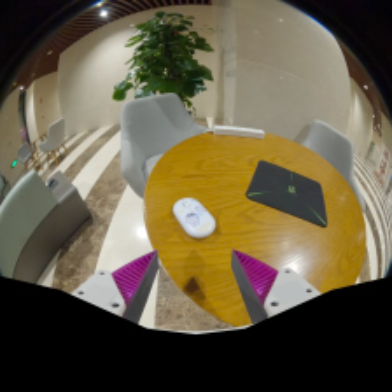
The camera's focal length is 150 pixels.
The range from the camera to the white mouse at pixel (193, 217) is 0.283 meters.
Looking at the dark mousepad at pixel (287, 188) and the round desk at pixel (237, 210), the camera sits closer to the round desk.
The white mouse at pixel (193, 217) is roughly 0.058 meters across.
